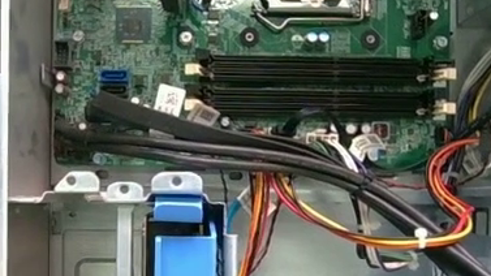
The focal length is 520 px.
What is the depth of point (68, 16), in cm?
31.7
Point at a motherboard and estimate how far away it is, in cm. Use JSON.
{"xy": [235, 7], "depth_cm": 31.7}
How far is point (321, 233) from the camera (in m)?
0.34
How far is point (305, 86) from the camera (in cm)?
31.3
